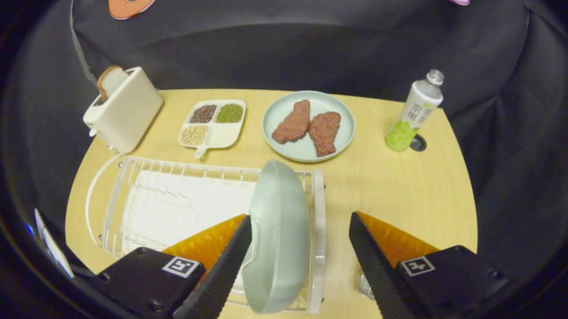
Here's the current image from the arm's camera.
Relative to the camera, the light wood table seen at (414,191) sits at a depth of 13.3 in.
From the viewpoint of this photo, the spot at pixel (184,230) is 12.7 in away.
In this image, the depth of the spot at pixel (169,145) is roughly 18.0 in.
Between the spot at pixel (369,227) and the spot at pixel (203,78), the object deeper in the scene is the spot at pixel (203,78).
